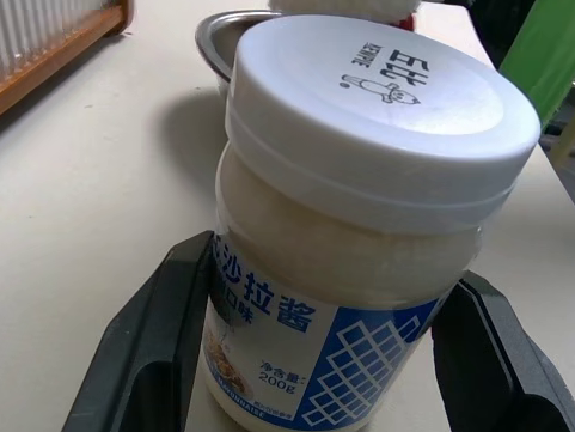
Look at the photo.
Relative to the camera, pixel (215,335) sits at a depth of 10.7 cm.
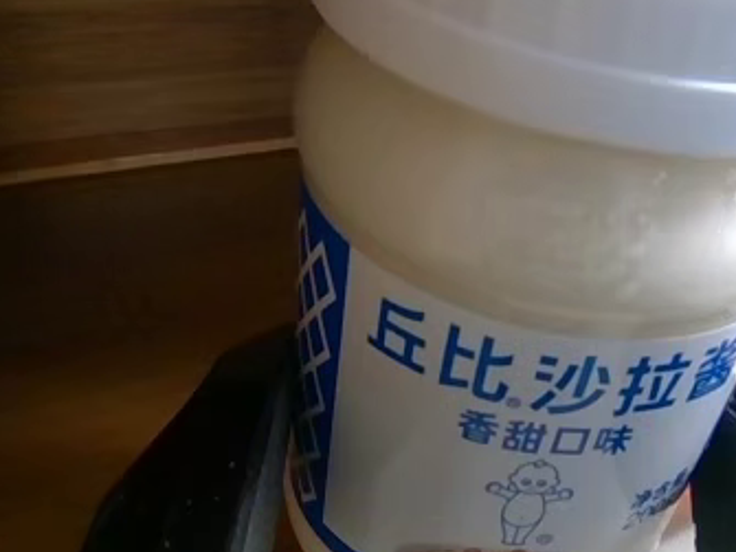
Relative to the camera, pixel (655,381) sits at a depth of 7.4 cm.
